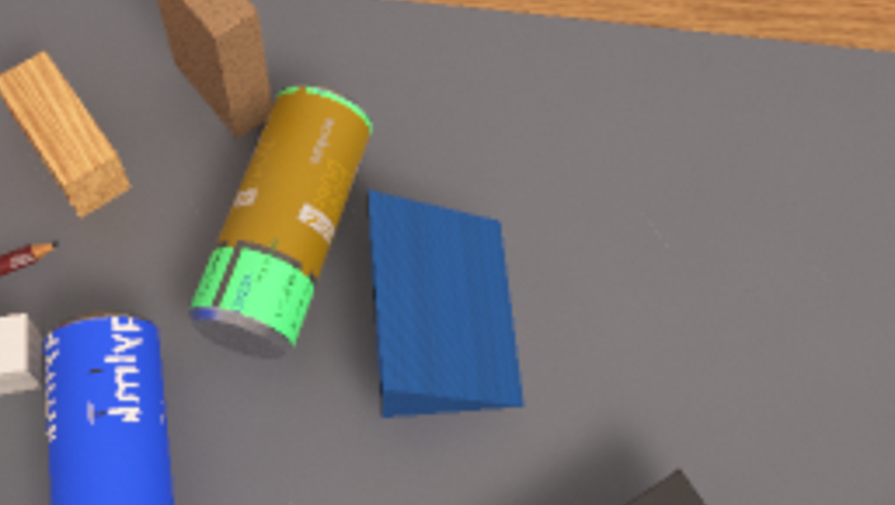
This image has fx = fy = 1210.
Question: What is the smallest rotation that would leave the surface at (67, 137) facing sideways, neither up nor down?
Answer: 90 deg

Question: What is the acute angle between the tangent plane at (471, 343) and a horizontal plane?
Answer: 35 deg

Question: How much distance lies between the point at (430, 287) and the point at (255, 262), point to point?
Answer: 9 cm

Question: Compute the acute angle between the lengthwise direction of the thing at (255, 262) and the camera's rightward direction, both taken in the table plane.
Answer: 74 deg

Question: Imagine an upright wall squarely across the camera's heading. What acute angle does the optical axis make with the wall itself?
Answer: 23 deg

